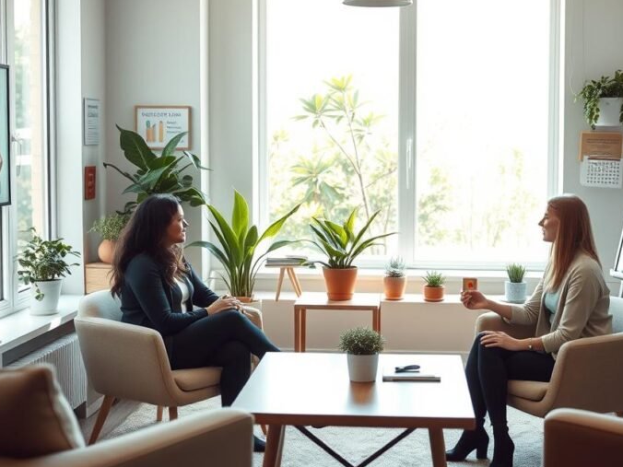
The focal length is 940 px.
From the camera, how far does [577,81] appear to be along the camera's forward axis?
218 inches

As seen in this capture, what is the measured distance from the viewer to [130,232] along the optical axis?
410 cm

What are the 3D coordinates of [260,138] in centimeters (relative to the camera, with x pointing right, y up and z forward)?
(-32, 60, 600)

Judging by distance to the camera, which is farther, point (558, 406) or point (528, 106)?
point (528, 106)

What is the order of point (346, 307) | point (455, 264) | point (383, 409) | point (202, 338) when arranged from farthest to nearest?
point (455, 264) → point (346, 307) → point (202, 338) → point (383, 409)

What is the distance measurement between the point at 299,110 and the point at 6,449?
421 centimetres

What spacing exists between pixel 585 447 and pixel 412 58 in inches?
154

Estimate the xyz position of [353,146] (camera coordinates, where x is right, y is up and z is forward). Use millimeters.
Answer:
(265, 547, 5938)

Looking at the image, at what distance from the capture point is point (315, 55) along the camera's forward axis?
234 inches

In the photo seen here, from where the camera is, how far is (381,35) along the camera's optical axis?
19.2ft

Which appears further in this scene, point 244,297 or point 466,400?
point 244,297

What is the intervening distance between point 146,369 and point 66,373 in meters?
0.79

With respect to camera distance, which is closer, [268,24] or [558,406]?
[558,406]

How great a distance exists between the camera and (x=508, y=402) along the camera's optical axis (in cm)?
385

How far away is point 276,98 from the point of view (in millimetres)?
5988

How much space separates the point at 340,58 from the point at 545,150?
4.62ft

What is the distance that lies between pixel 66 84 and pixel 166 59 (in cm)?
64

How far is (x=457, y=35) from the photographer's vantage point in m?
5.82

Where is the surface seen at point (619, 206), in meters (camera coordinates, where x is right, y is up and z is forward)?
(1.85, 0.16, 5.57)

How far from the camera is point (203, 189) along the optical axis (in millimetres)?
5658

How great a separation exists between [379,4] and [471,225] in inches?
87.2

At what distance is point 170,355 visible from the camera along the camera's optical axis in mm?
4029

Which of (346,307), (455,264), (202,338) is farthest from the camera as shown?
(455,264)
